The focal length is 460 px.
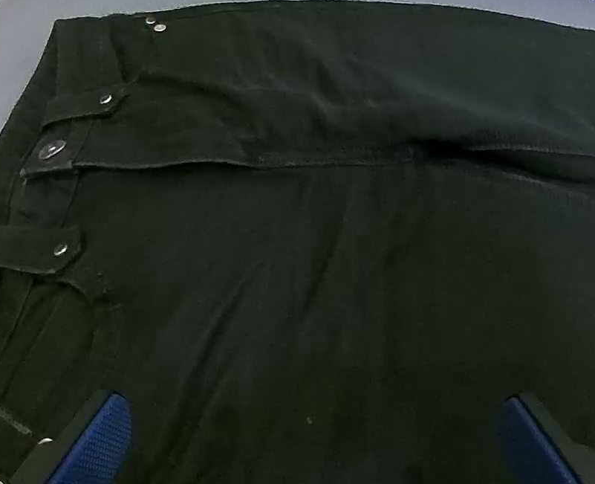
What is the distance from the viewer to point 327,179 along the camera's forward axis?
0.236m

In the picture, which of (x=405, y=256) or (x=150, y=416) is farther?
(x=405, y=256)

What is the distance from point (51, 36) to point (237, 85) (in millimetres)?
191

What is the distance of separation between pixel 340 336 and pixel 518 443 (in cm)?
10.4

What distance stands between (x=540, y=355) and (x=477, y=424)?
4.7 cm

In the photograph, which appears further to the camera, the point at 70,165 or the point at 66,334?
the point at 70,165

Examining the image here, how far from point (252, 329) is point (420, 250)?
8.8cm

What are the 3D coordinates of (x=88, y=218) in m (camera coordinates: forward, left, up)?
(0.223, 0.109, 0.013)

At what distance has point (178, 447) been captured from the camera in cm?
16.4

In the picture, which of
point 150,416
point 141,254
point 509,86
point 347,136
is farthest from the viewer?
point 509,86

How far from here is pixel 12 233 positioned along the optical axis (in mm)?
215

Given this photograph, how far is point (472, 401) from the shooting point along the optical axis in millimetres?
175

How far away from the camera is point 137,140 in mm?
246

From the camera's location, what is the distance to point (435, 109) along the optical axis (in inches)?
9.60

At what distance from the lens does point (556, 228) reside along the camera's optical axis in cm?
22.4

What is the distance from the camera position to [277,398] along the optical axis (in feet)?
0.580

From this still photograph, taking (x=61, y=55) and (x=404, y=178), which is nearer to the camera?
(x=404, y=178)

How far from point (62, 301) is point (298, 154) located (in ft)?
0.462

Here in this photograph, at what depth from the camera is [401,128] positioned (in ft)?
0.782

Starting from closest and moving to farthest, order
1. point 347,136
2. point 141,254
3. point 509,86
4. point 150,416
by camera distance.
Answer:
point 150,416 < point 141,254 < point 347,136 < point 509,86

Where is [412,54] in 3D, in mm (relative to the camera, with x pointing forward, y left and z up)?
(310, -83, 137)

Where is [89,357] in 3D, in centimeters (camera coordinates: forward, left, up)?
(18.3, 9.2, -5.0)

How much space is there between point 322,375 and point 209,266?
7.1cm
